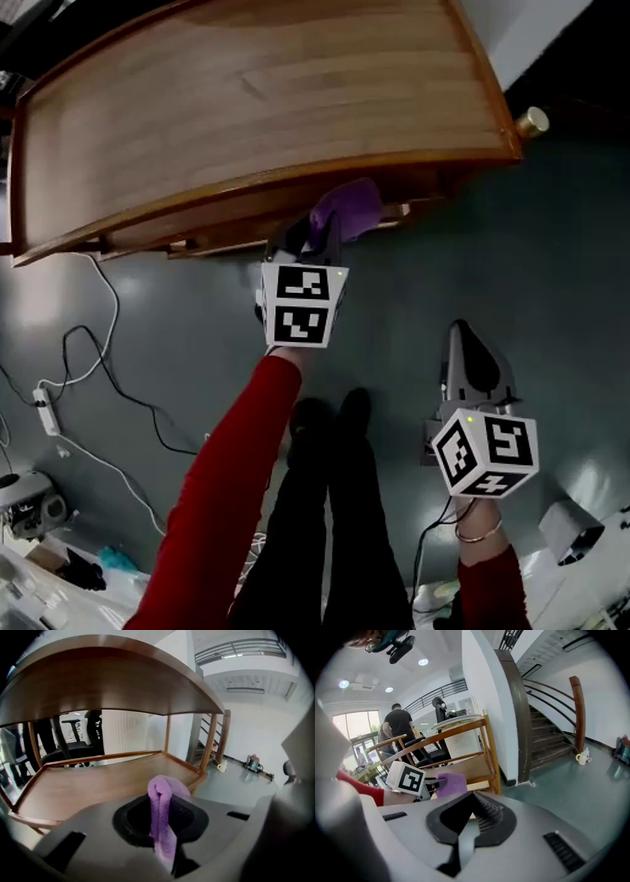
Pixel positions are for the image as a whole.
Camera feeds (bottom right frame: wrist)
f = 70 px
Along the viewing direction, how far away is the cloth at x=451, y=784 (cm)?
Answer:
~28.2 cm
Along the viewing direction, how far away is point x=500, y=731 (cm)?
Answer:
~59.6 cm
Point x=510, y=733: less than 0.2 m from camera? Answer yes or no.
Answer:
No
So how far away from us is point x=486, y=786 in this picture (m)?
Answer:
~0.688 m
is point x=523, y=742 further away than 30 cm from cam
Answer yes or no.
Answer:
Yes
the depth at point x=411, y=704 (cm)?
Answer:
~316.8 cm
